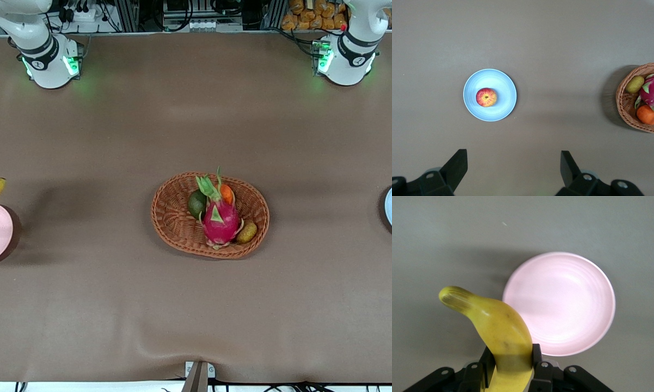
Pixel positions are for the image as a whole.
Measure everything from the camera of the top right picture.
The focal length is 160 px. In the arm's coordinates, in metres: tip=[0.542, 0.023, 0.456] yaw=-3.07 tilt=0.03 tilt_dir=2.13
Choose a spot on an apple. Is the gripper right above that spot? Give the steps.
Apple: at (486, 97)
Where the gripper would land: (519, 101)
Offset right in the picture ≈ -0.114 m
Offset up in the picture ≈ 0.026 m
Picture right, in the arm's axes = (cos(yaw), sin(yaw)) = (cos(-3.07), sin(-3.07)) = (-0.997, -0.072)
Picture up, in the arm's axes = (-sin(yaw), cos(yaw)) = (0.072, -0.997)
Move = offset right · picture right + offset up · picture up = -0.114 · (-0.997, -0.072) + 0.026 · (0.072, -0.997) = (0.116, -0.018) m
New position = tip + move = (0.542, 0.023) + (0.116, -0.018) = (0.658, 0.005) m
Length of the move = √(0.116² + (-0.018)²) = 0.117 m
Lined up (within 0.02 m)? 0.117 ≥ 0.02, so no
